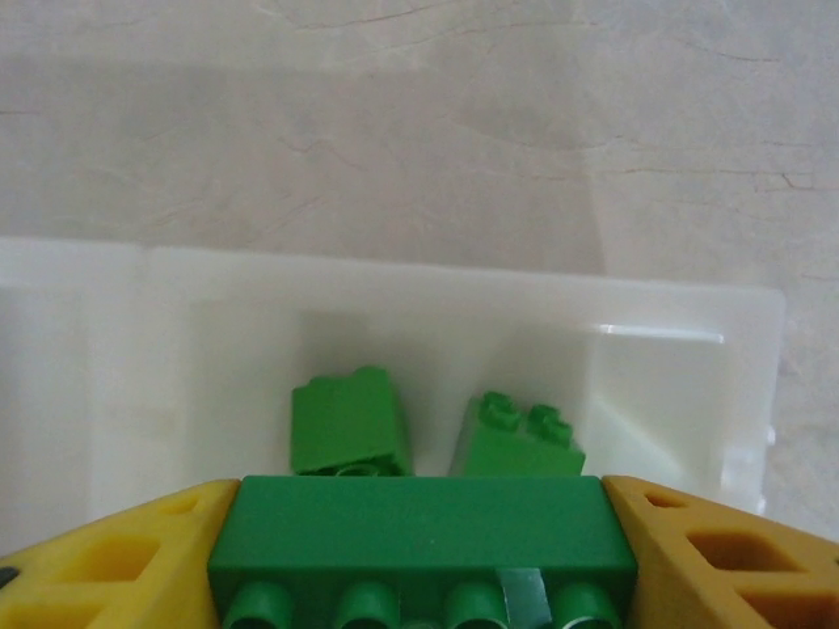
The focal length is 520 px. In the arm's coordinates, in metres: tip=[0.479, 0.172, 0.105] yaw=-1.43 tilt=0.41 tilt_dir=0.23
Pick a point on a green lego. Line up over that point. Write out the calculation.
Green lego: at (420, 526)
Spot straight below the gripper: (421, 510)
Offset right in the picture ≈ 0.001 m
Offset up in the picture ≈ 0.006 m (measured in the arm's xy plane; from this camera angle, the point appears below the landing spot)
Picture right, in the arm's axes = (cos(yaw), sin(yaw)) = (cos(-1.43), sin(-1.43)) = (0.140, -0.990)
Picture up, in the arm's axes = (-sin(yaw), cos(yaw)) = (0.990, 0.140)
Move = offset right × picture right + offset up × picture up = 0.001 × (0.140, -0.990) + 0.006 × (0.990, 0.140) = (0.006, 0.000) m
Goal = tip + move = (0.479, 0.172) + (0.006, 0.000) = (0.485, 0.172) m
Length of the move = √(0.006² + 0.000²) = 0.006 m
Already lined up (within 0.02 m)? 0.006 < 0.02, so yes
